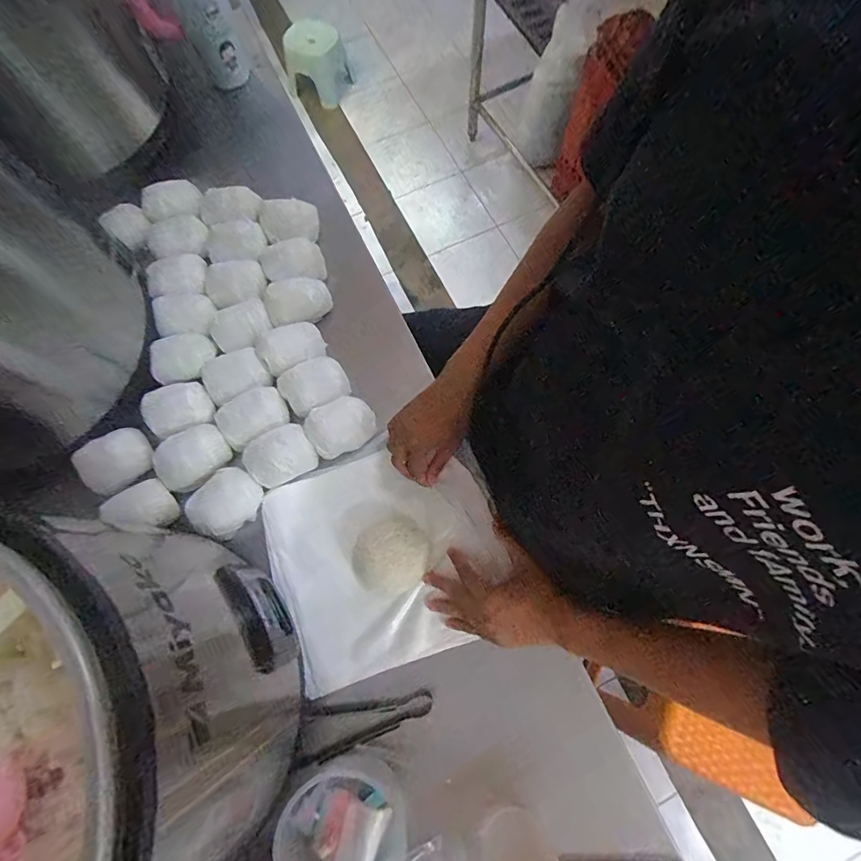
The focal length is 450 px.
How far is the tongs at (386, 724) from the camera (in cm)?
51.0
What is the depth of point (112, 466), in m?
0.590
